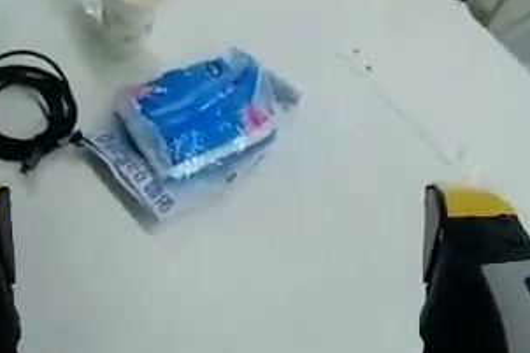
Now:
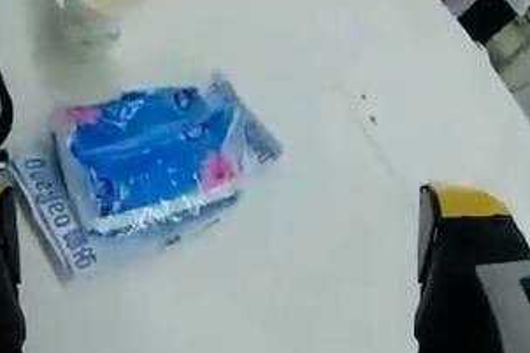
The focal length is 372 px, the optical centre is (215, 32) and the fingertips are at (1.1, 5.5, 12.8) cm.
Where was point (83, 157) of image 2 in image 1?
[151, 118]
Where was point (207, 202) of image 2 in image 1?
[251, 143]
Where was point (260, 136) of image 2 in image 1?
[280, 88]
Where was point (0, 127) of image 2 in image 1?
[69, 115]
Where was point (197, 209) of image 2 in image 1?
[242, 151]
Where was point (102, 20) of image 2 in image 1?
[140, 14]
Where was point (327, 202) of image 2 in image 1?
[346, 135]
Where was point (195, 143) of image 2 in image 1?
[232, 98]
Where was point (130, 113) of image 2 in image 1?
[176, 84]
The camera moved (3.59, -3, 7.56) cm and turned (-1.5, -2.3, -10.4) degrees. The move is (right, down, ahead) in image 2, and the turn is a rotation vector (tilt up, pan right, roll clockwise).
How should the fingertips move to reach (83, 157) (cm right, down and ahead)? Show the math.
Same point in image 1: (151, 118)
Lens distortion: too large to triangulate
Depth by eye ≈ 22.6 cm
Right of the camera ≈ -8.8 cm
Down from the camera ≈ 8.3 cm
From the fingertips = (right, down, depth) − fingertips = (-8.8, 8.3, 22.6) − (1.1, 5.5, 12.8) = (-9.9, 2.8, 9.8) cm
Between the fingers? no
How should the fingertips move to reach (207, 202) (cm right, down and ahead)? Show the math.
Same point in image 1: (251, 143)
Lens distortion: too large to triangulate
Depth by eye ≈ 26.7 cm
Right of the camera ≈ -0.6 cm
Down from the camera ≈ 13.2 cm
From the fingertips = (right, down, depth) − fingertips = (-0.6, 13.2, 26.7) − (1.1, 5.5, 12.8) = (-1.7, 7.7, 13.9) cm
Between the fingers? no
